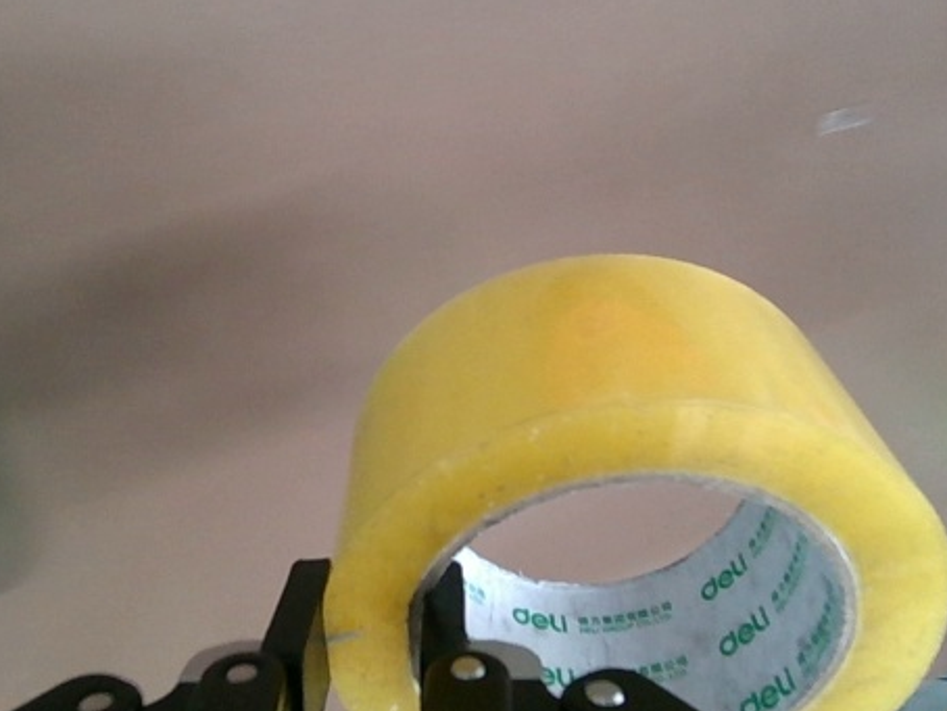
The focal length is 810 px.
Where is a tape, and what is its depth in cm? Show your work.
Position in the image: (576, 374)
Edges: (346, 501), (940, 522)
Apparent size = sqrt((940 - 346)^2 + (522 - 501)^2) = 594 px
Physical size ≈ 9.7 cm
Distance from the camera = focal length * physical size / apparent size = 810 * 9.7 / 594 = 13.2 cm
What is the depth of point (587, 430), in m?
0.118
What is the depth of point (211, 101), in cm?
35.3
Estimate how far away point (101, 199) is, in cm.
35.4
